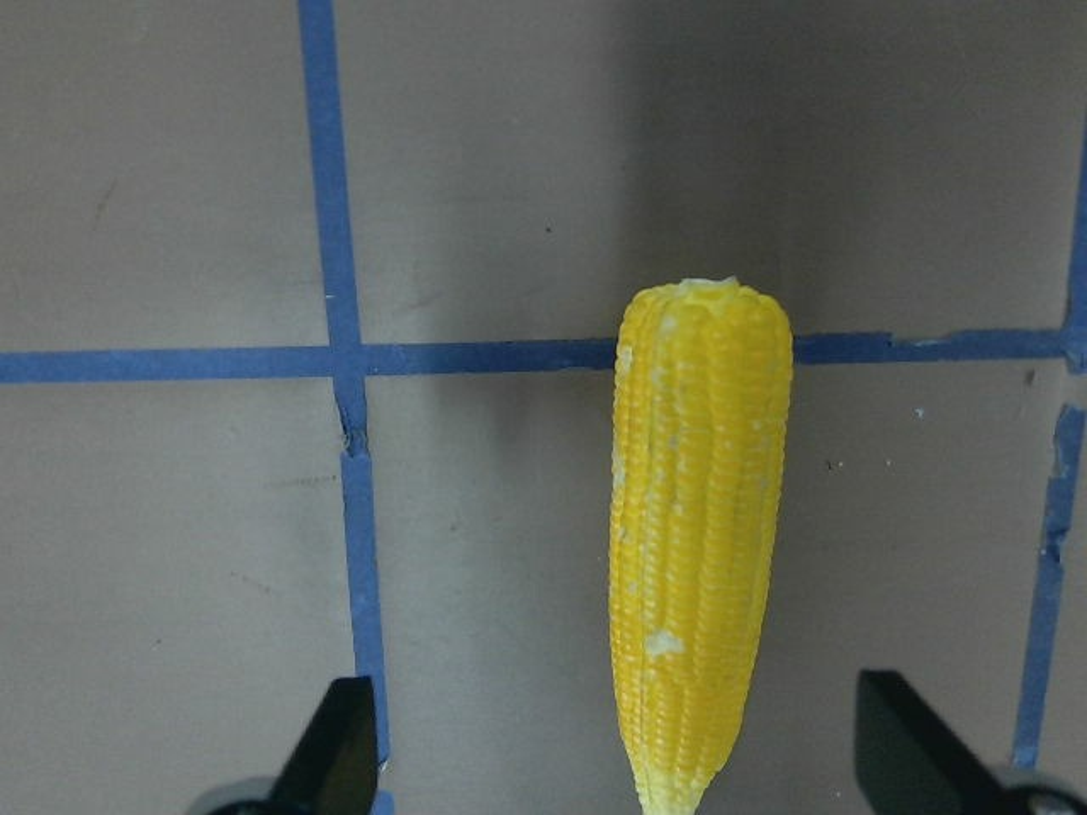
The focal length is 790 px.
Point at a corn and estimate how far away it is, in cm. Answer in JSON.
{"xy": [704, 355], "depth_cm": 17.9}
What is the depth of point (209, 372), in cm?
23.2
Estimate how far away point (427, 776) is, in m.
0.26
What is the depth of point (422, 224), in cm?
22.4
